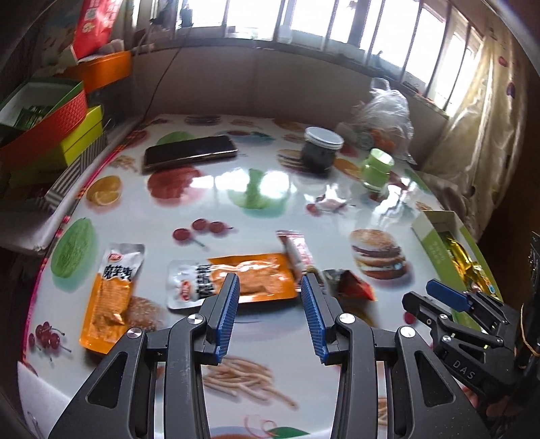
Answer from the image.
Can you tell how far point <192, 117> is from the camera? 45.2 cm
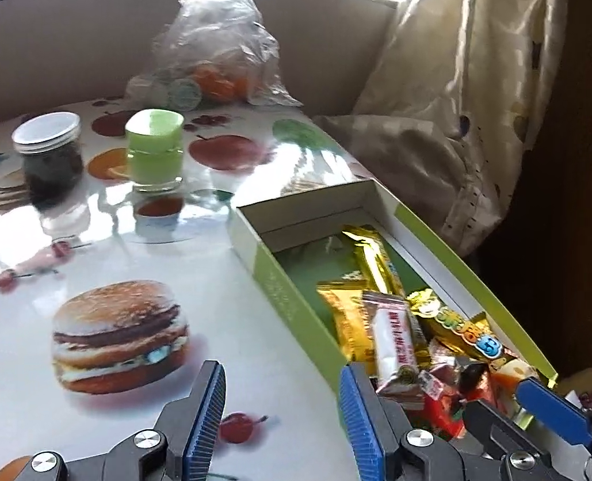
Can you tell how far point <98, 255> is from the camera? 24.3 cm
